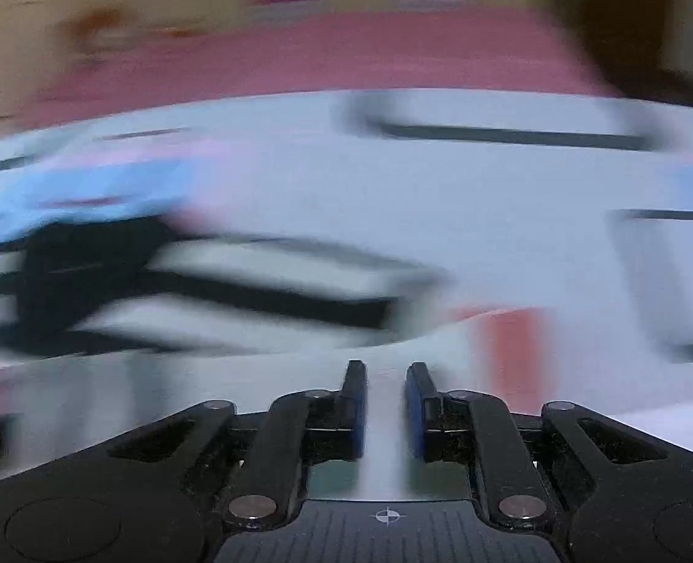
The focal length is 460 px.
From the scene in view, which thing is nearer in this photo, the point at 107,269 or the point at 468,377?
the point at 468,377

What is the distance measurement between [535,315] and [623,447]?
0.384 ft

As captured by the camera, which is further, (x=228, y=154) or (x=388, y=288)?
(x=228, y=154)

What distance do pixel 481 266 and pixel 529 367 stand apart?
0.061 metres

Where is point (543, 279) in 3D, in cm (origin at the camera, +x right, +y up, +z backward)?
(9.0, 0.0, -19.5)

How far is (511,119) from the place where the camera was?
1.012 ft

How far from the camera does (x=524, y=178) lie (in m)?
0.252

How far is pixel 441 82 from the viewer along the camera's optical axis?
3.272 ft

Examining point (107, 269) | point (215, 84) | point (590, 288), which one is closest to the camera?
point (590, 288)

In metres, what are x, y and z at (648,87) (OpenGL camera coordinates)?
(1.805, 1.173, -2.140)

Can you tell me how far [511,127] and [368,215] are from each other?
14.0 cm

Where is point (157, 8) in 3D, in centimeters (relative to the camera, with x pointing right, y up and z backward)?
(-105.4, 143.5, -198.9)

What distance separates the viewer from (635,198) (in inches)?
8.97

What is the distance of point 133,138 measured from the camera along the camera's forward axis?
0.361m

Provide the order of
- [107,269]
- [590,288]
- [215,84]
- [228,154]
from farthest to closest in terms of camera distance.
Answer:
[215,84]
[228,154]
[107,269]
[590,288]

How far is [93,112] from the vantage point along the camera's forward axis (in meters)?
1.237

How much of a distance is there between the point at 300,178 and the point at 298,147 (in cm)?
4.1

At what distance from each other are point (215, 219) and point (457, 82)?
91.2 cm

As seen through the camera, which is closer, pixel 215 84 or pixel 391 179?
pixel 391 179

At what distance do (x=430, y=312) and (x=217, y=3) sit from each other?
7.955 ft

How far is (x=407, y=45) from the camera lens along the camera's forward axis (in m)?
1.250

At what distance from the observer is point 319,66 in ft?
3.873

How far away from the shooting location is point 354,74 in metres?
1.102
